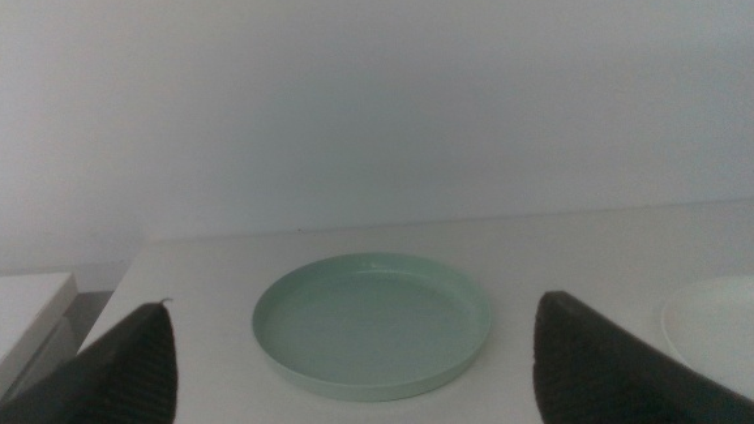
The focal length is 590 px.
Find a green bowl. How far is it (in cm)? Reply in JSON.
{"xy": [372, 324], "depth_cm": 47.1}
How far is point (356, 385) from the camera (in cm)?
38.0
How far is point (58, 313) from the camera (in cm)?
55.0
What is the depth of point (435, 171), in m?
0.634
